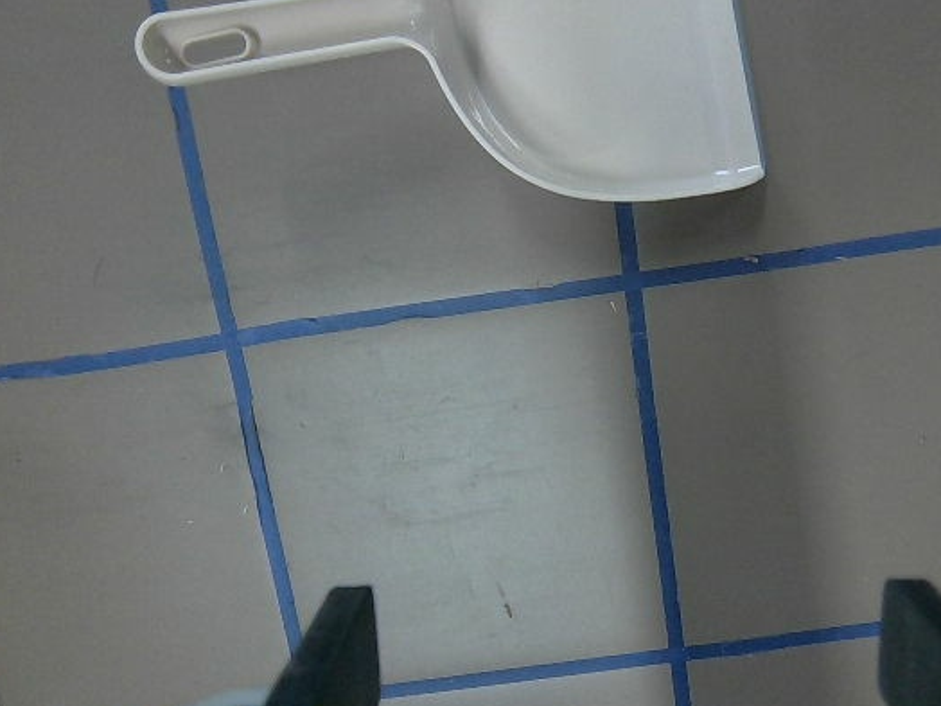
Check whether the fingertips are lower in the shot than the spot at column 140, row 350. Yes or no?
yes
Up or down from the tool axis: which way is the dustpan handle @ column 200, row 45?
up
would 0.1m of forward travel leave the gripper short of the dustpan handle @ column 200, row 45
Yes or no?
yes
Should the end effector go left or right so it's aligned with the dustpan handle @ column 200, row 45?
left
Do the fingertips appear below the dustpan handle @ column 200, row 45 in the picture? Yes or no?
yes
